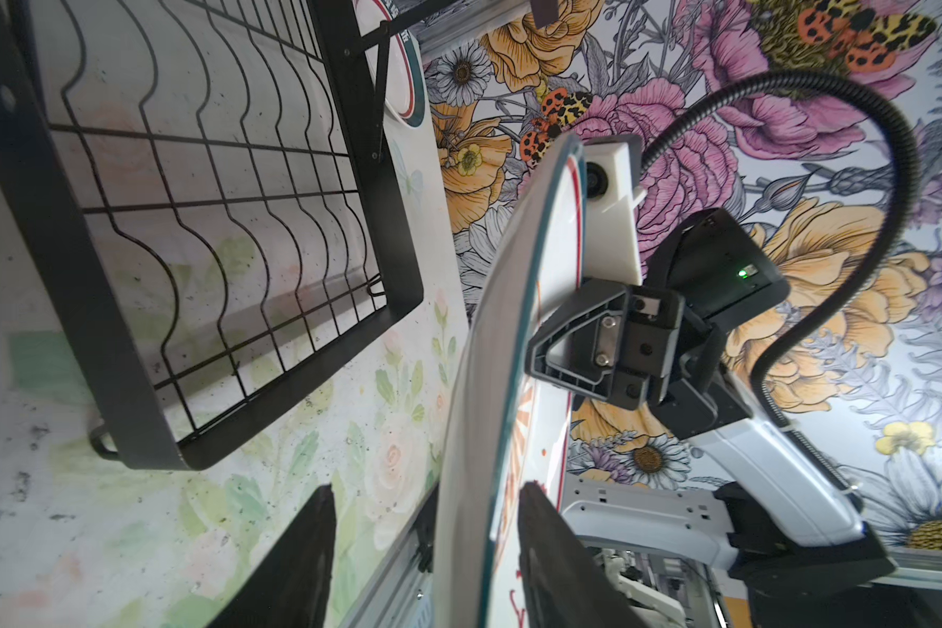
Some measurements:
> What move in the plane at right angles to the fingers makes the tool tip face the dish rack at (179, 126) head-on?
For a straight-on approach to the dish rack, shift the end effector 16.4 centimeters to the left and 8.1 centimeters up.
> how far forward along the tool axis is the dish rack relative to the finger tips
Along where the gripper points, the separation between its tips and the dish rack is 20.4 centimeters.
